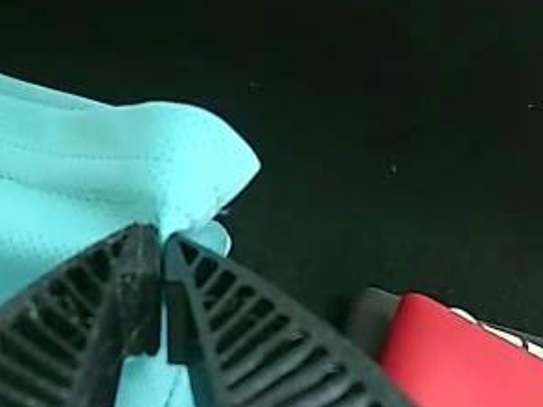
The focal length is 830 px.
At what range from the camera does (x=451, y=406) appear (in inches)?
8.86

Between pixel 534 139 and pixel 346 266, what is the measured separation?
90 mm

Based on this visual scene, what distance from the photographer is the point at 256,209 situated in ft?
0.91

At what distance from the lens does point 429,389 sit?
226mm

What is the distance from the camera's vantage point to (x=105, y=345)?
108 mm

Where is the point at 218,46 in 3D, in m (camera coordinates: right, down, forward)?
(-0.018, -0.054, 0.284)

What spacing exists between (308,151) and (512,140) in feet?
0.26

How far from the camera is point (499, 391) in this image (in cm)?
23.0

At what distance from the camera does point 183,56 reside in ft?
0.92

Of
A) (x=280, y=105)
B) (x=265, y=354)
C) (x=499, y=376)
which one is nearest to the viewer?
(x=265, y=354)

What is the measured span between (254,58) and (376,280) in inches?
3.40

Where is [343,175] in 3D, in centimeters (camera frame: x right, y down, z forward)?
(2.5, -1.0, 28.7)

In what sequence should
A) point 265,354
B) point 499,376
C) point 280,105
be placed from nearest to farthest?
1. point 265,354
2. point 499,376
3. point 280,105

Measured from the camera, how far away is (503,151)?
30.6 centimetres

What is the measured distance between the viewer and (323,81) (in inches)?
11.52

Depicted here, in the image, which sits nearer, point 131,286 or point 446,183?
point 131,286

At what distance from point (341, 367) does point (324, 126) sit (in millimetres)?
194

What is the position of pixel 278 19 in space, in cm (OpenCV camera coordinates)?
(0.3, -6.6, 29.3)

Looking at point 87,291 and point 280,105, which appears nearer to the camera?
point 87,291

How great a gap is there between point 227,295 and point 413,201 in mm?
186

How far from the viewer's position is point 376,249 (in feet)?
0.93

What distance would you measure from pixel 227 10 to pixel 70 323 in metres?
0.20
